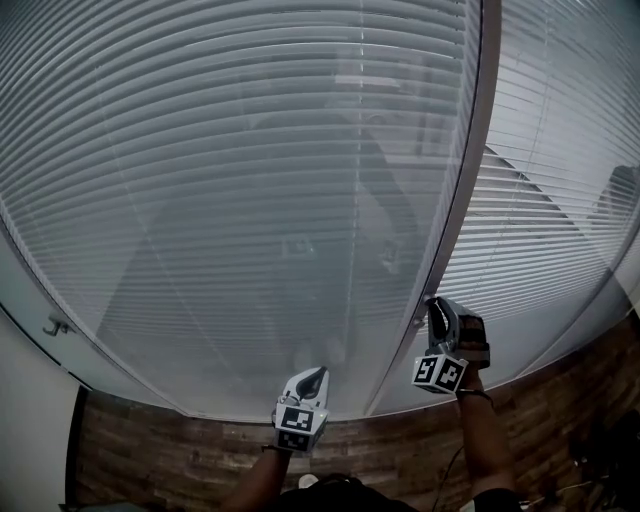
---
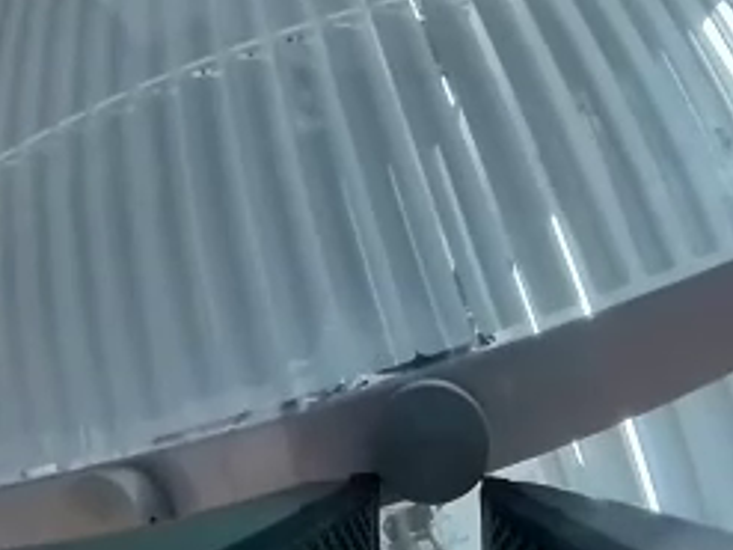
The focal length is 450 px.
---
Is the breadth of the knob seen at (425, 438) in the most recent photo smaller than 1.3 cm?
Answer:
no
